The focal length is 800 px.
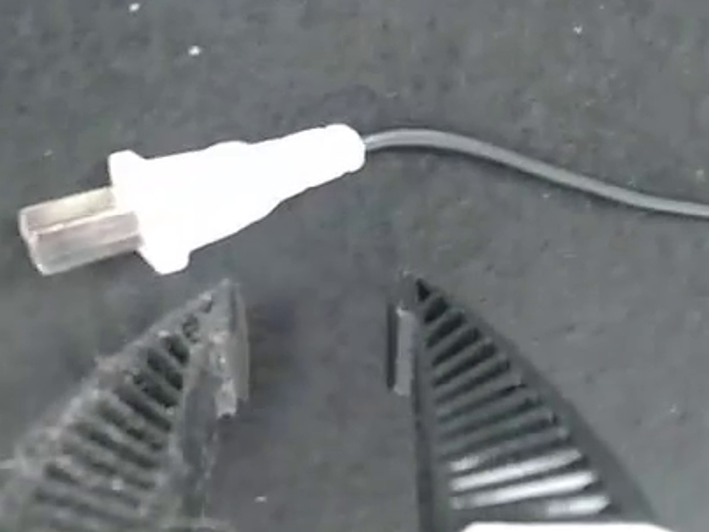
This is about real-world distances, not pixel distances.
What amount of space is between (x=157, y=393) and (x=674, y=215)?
120mm

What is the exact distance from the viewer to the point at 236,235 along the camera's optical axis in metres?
0.136

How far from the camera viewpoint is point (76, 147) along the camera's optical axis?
0.119m

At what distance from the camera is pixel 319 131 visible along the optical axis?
133mm

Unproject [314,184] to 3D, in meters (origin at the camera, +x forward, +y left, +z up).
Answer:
(0.134, 0.007, 0.014)

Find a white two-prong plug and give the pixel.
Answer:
(203, 203)

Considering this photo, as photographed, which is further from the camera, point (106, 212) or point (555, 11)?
point (555, 11)

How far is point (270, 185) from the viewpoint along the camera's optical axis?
12.6 cm

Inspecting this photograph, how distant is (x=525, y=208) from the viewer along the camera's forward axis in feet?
0.515

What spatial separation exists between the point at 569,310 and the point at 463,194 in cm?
4.1

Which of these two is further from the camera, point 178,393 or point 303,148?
point 303,148

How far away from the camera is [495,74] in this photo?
141mm

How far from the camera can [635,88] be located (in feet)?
0.508

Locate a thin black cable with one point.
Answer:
[588,189]

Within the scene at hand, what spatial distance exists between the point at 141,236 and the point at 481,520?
0.063m

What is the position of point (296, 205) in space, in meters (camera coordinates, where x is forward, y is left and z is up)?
(0.138, 0.010, 0.010)

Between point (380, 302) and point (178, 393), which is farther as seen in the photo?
point (380, 302)

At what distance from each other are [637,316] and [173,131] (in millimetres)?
113

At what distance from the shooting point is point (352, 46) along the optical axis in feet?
0.423
